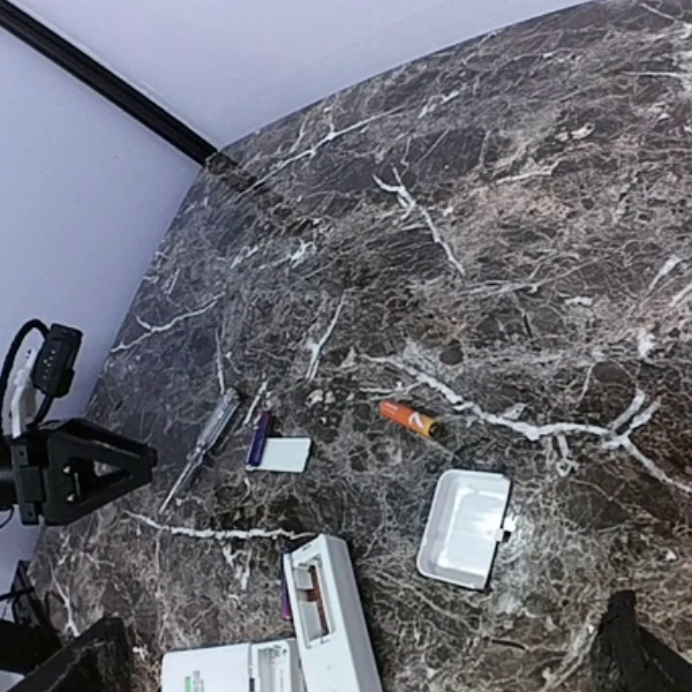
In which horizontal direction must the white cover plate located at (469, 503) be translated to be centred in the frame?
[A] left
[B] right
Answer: A
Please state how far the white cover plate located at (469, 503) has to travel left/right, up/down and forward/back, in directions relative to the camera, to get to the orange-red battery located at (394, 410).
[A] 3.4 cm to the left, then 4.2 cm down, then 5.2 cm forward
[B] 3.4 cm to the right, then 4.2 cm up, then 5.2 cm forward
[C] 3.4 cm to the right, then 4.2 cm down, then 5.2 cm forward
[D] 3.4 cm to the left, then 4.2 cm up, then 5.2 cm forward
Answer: D
